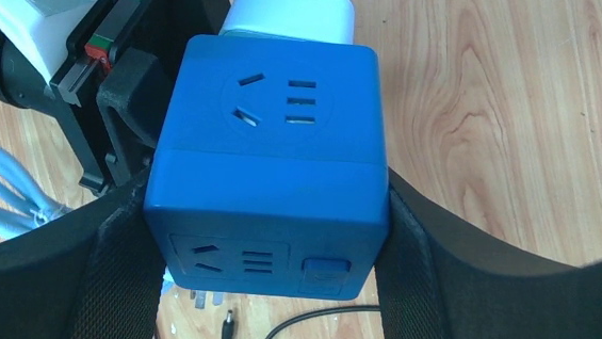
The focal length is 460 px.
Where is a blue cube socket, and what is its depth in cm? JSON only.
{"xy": [267, 195], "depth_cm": 10.6}
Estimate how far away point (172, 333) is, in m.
0.333
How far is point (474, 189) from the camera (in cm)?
28.0
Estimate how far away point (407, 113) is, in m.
0.285
